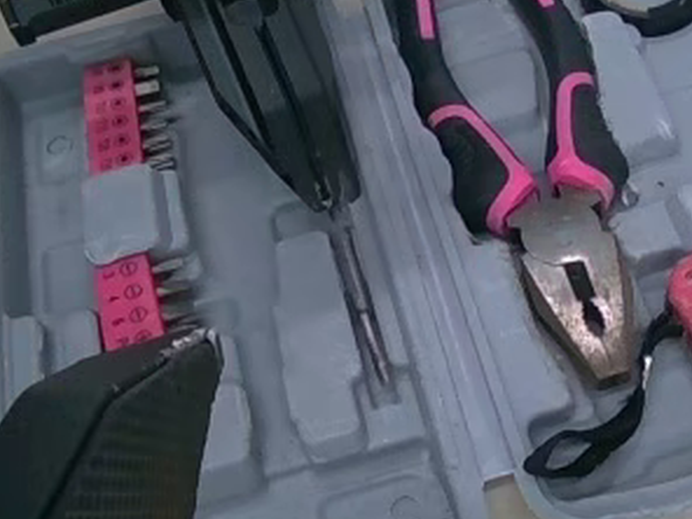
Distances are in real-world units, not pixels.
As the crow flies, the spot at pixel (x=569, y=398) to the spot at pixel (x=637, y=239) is 5.1 centimetres.
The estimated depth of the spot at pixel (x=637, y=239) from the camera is 24.5 centimetres.
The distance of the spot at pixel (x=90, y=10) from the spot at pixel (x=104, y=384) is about 20.8 centimetres.
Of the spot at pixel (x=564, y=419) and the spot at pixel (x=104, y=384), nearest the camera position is the spot at pixel (x=104, y=384).
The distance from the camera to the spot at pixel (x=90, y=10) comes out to 26.4 centimetres.
